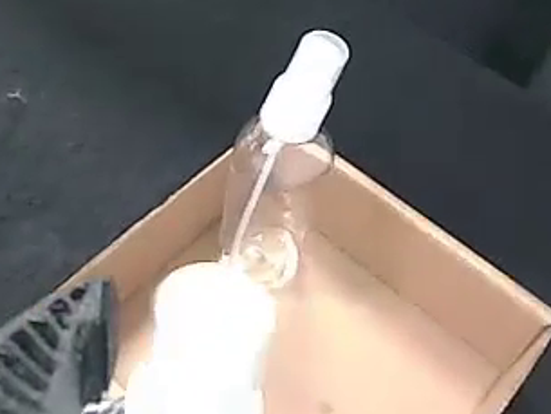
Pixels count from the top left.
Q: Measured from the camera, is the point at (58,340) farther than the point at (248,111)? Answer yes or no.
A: no
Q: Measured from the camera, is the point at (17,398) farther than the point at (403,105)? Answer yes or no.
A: no
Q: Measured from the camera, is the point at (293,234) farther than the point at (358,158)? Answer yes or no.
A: no
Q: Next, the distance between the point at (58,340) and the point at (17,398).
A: approximately 12mm
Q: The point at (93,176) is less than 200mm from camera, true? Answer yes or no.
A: no
